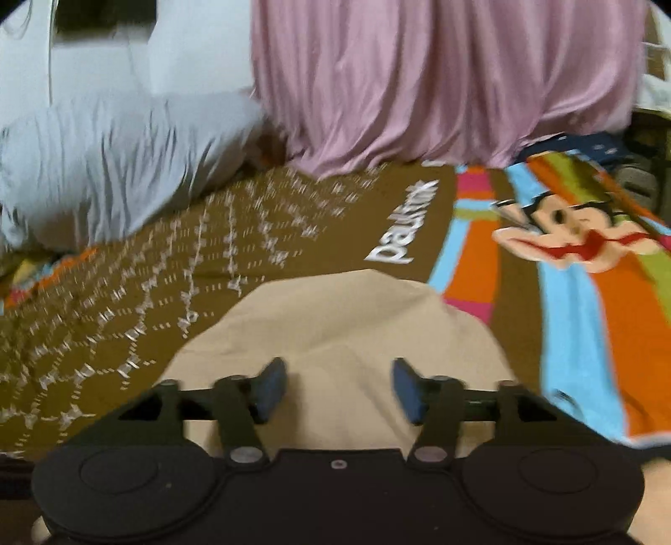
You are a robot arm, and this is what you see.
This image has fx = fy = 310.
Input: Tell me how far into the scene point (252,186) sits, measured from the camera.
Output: Estimated at 89.7 centimetres.
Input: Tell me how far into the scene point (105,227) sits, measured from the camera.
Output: Estimated at 68.2 centimetres.
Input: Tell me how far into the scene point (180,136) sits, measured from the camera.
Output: Estimated at 79.7 centimetres.
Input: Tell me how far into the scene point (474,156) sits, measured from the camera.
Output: Estimated at 103.0 centimetres.
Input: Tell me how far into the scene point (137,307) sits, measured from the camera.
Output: Estimated at 40.7 centimetres.
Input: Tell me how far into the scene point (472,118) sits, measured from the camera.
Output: Estimated at 96.7 centimetres.
